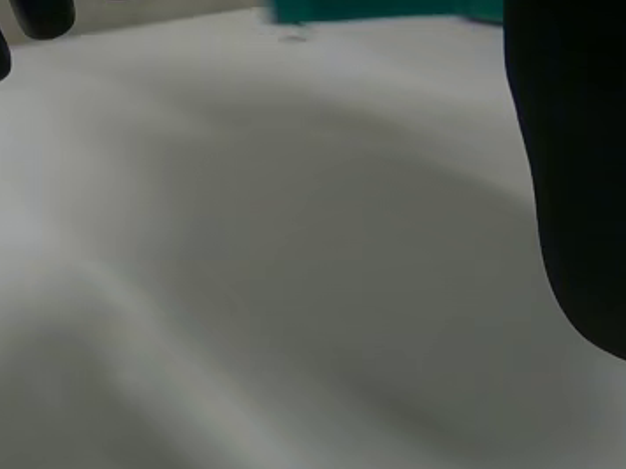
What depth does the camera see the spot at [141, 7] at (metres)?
0.711 m.

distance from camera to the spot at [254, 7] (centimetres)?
79.4 cm.

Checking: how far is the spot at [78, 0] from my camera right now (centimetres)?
66.6 cm.

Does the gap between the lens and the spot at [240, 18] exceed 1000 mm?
No.

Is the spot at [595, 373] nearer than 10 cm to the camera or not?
No.

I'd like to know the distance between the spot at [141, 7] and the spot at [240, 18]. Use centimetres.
10.5 cm.

